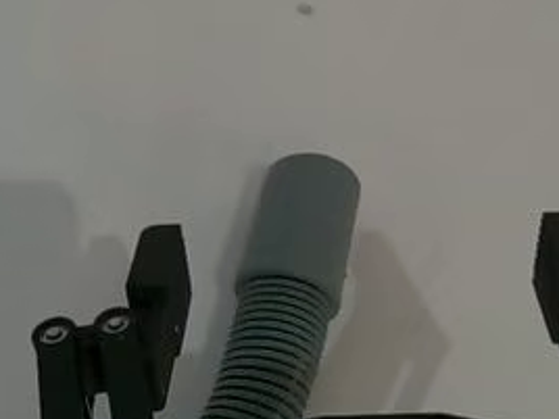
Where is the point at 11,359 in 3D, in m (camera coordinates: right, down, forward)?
(-0.061, 0.034, 0.193)

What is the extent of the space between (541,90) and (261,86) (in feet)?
0.29

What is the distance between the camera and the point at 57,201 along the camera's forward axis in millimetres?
215

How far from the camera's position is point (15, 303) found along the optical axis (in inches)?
7.86

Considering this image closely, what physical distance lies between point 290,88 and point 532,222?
8.0 cm

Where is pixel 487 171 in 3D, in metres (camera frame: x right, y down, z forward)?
(0.059, -0.011, 0.230)

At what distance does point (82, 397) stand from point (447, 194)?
0.12 meters

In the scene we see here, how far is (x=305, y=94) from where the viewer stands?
242 millimetres

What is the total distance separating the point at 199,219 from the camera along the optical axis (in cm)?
21.4

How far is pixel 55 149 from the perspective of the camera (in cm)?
22.3

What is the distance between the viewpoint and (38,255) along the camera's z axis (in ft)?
0.68

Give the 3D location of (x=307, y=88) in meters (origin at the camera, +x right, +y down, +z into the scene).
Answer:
(0.009, -0.036, 0.243)

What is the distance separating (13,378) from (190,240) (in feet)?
0.17

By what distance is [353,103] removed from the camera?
241 mm

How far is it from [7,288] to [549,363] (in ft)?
0.43

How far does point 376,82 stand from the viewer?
0.808 feet

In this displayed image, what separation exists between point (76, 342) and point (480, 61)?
161 mm

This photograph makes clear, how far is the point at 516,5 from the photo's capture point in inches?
10.68
